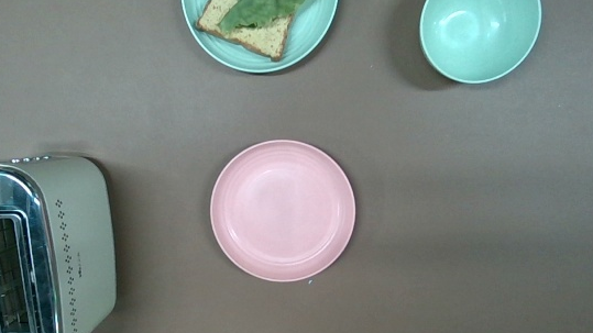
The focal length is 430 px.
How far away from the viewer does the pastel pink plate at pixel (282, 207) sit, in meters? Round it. 0.61 meters.
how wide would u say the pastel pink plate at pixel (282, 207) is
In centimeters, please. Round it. 20 centimeters.
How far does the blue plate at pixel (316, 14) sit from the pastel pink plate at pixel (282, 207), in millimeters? 256 millimeters.
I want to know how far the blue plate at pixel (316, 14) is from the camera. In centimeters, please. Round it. 54 centimeters.
